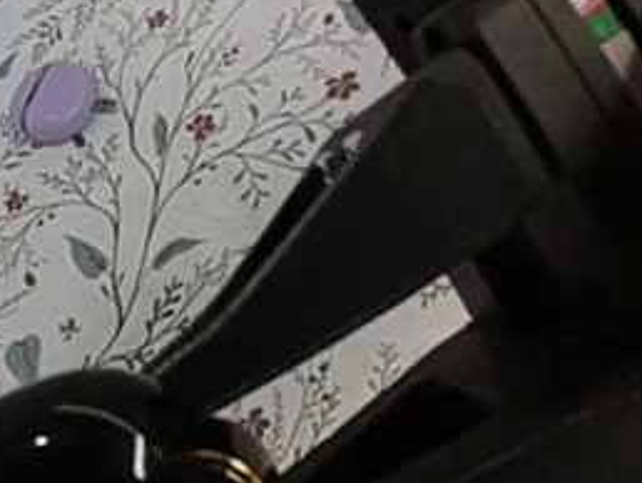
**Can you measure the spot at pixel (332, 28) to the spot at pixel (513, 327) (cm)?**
33.4 centimeters

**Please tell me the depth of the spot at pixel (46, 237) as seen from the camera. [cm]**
41.1 centimeters

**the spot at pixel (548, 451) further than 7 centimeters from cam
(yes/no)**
yes

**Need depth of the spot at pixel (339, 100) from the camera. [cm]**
42.8 centimeters

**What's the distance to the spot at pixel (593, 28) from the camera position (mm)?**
102 millimeters

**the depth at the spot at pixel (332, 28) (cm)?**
45.2 centimeters

